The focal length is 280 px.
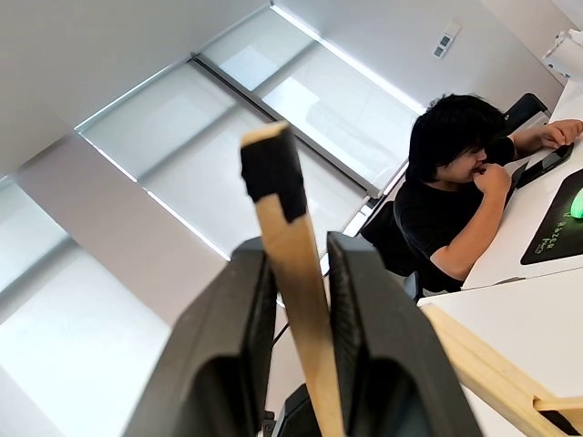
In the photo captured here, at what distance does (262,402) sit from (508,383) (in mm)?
225

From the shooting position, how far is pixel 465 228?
783 mm

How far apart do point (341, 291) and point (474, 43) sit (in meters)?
2.527

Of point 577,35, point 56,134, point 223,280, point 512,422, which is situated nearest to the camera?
point 223,280

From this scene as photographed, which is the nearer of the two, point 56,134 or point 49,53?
point 49,53

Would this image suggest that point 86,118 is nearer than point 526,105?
No

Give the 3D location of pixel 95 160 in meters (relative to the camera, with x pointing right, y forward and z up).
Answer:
(-1.324, 1.816, 0.461)

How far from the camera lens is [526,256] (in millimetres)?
574

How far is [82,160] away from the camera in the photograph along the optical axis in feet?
5.918

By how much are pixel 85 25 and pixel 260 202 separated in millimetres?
2098

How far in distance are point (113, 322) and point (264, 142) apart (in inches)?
76.55

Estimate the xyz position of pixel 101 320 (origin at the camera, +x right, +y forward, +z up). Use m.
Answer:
(-1.132, 1.604, -0.516)

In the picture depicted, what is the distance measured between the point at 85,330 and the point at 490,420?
192.5 centimetres

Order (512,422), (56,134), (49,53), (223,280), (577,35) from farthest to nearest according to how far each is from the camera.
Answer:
(56,134) > (49,53) > (577,35) > (512,422) > (223,280)

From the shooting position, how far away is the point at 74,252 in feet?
5.588

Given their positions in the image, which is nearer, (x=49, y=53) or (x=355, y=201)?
(x=49, y=53)

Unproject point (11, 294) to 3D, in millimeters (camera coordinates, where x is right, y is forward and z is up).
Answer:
(-1666, 1592, -371)

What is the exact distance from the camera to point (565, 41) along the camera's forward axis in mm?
836

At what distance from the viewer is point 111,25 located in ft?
5.189

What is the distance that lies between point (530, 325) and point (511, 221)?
1.257ft

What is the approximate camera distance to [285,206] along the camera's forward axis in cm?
7.3

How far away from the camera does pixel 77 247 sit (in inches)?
67.53

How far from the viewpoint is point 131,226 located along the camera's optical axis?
5.613ft
